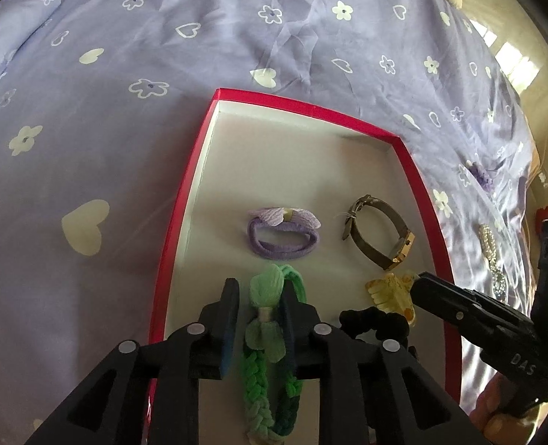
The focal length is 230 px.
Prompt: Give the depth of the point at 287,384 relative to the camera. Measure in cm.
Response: around 10.0 cm

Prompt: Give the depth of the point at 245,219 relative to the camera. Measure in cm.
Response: around 15.4 cm

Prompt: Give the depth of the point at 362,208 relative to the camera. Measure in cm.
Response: around 18.9 cm

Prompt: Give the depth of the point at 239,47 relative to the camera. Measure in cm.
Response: around 24.9 cm

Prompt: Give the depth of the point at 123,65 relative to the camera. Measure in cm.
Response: around 17.8 cm

